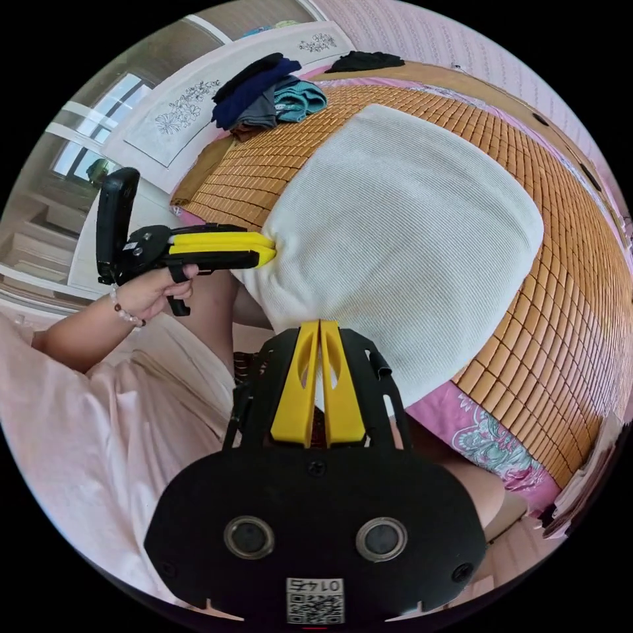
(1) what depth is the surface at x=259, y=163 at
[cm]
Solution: Approx. 38.8 cm.
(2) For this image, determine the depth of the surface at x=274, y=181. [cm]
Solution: Approx. 34.6 cm.
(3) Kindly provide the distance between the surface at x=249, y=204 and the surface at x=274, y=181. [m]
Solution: Approx. 0.078 m.
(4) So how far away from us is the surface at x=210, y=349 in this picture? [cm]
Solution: Approx. 34.3 cm.
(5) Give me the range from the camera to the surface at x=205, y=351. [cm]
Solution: Approx. 33.2 cm.
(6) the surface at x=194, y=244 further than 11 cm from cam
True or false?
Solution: True.
